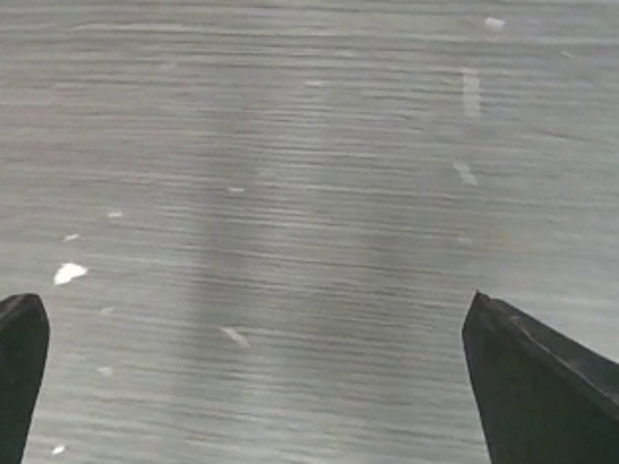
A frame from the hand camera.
From the lens, the surface at (122, 170) is about 272 mm away.
The camera sees the surface at (87, 382) at a depth of 270 mm.
The depth of the surface at (437, 91) is 261 mm.
The estimated depth of the surface at (553, 384) from the camera is 108 mm.
The z-distance from the camera to the surface at (183, 392) is 266 mm.
